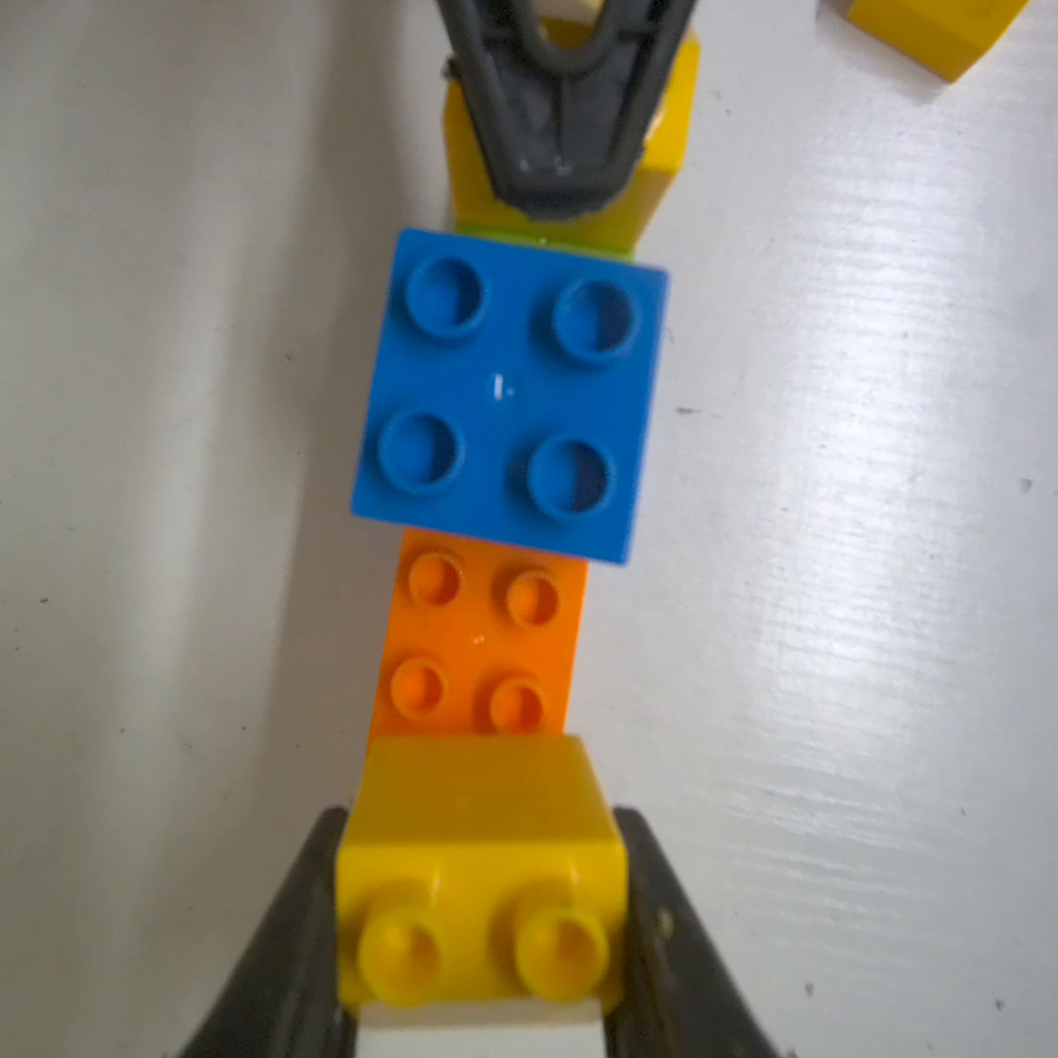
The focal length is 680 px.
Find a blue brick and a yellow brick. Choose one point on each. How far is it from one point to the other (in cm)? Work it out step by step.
Blue brick: at (522, 333), depth ≈ 9.1 cm
Yellow brick: at (481, 857), depth ≈ 7.6 cm
Gap across the image ≈ 5.8 cm
Depth gap = 9.1 - 7.6 = 1.5 cm
Straight-line distance = sqrt(gap across the image^2 + depth gap^2) = sqrt(5.8^2 + 1.5^2) = 6.0 cm
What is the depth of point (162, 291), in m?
0.177
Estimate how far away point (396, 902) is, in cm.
7.3
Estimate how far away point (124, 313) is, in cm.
17.7
